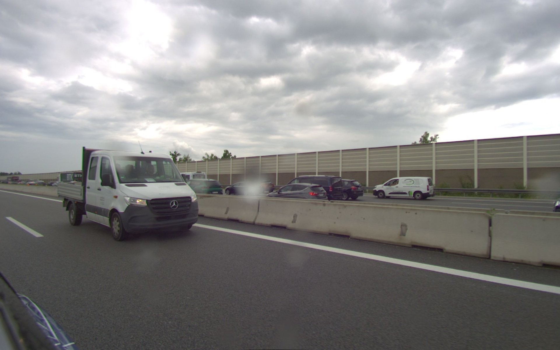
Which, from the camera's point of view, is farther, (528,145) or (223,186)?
(528,145)

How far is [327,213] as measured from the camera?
24.9 ft

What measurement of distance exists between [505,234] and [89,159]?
1128cm

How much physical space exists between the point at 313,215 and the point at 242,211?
9.44ft

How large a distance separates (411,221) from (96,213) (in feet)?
27.8

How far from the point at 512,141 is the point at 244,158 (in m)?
39.3

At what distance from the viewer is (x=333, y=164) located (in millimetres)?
42302

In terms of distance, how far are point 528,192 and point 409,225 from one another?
83.4 feet

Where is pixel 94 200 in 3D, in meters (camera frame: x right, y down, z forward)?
(-5.43, 0.76, 8.74)

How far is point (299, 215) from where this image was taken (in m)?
8.24

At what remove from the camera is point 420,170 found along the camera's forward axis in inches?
1350

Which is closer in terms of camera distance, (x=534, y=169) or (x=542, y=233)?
(x=542, y=233)

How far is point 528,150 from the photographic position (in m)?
28.0

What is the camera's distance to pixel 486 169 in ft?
99.1

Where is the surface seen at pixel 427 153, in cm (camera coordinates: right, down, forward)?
(1776, -236, 3408)

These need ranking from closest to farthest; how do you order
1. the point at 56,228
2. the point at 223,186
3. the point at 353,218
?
1. the point at 353,218
2. the point at 56,228
3. the point at 223,186

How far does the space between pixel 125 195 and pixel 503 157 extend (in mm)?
34464

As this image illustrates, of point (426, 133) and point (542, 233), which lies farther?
point (426, 133)

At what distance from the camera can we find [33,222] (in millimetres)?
10141

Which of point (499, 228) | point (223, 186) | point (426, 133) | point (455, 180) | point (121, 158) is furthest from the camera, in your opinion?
point (426, 133)

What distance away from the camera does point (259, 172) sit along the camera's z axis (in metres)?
52.1

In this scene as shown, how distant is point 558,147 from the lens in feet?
87.8

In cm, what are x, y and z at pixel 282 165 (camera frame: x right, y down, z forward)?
(116, -135, 4867)
